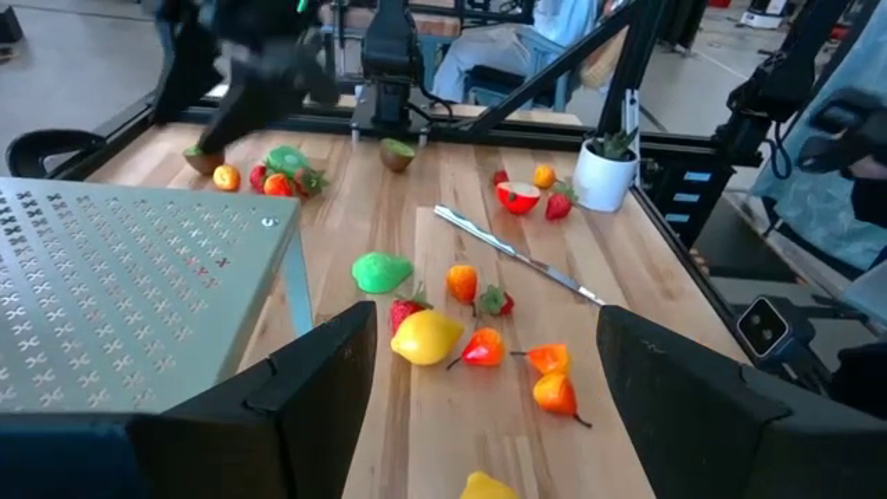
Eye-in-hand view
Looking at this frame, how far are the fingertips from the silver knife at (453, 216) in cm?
43.9 centimetres.

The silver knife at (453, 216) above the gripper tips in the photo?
Yes.

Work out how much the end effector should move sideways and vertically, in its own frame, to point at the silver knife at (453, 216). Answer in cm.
Go 0.3 centimetres left and 8.9 centimetres down.

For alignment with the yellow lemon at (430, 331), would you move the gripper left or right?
For the yellow lemon at (430, 331), it's left.

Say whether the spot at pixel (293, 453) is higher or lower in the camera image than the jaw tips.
The spot at pixel (293, 453) is lower in the camera image.

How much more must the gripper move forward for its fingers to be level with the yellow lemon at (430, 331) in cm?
About 21.8 centimetres.

